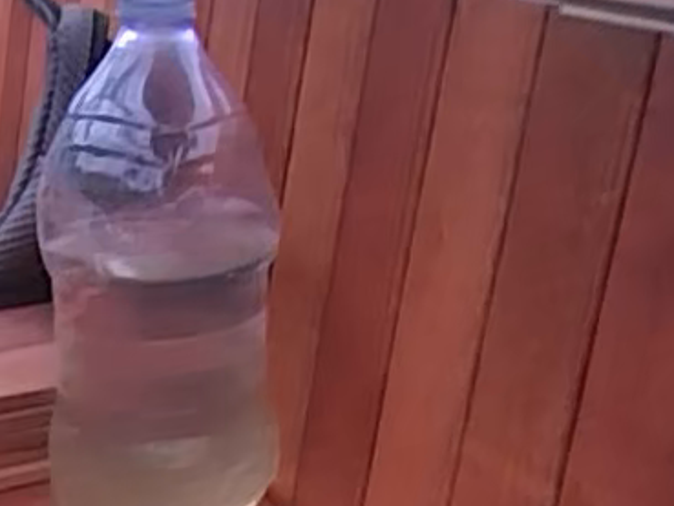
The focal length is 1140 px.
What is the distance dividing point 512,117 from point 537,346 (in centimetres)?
10.3

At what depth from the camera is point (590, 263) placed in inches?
18.78

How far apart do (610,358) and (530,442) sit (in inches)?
2.37

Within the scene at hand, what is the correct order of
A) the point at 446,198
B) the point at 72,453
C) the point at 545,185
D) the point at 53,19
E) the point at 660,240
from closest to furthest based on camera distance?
the point at 660,240 → the point at 545,185 → the point at 446,198 → the point at 72,453 → the point at 53,19

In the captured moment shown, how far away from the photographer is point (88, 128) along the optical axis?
57.5 cm

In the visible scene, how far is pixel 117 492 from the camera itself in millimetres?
628

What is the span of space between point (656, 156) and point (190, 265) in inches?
9.62

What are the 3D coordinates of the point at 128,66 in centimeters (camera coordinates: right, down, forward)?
(-10.3, -9.2, 56.0)

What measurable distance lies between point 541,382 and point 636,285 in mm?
69

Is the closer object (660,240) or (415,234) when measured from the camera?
(660,240)

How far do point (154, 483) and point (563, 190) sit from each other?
279mm

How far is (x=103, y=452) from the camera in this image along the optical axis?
0.622 metres

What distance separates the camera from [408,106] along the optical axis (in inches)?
23.09

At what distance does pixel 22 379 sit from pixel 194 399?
165 millimetres

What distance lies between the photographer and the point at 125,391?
0.600 metres

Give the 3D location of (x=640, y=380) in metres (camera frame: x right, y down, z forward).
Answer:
(0.119, 0.050, 0.448)

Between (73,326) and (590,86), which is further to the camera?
(73,326)

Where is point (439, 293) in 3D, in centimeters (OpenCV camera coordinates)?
(5.2, 2.0, 57.6)

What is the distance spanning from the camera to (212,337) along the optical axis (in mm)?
588

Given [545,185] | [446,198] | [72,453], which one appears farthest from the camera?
[72,453]

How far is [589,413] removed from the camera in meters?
0.473

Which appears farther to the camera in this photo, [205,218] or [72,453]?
[72,453]

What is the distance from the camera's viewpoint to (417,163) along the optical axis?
58.4cm
